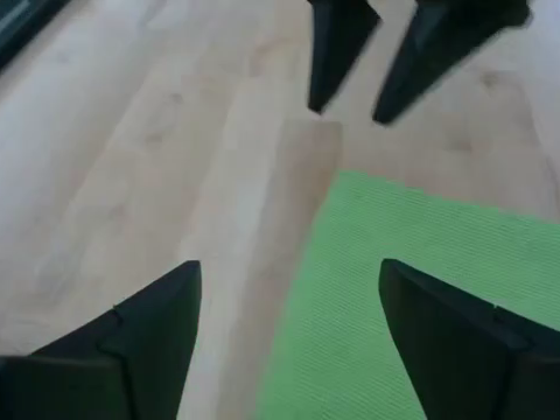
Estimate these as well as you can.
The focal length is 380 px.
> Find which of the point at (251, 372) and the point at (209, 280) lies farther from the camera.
The point at (209, 280)
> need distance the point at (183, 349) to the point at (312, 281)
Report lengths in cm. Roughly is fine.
14 cm
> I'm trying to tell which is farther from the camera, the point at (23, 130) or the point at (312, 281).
The point at (23, 130)
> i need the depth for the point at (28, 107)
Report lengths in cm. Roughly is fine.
34 cm
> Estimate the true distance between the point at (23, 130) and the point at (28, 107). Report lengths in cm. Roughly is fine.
3 cm
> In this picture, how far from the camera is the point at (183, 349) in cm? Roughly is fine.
9 cm
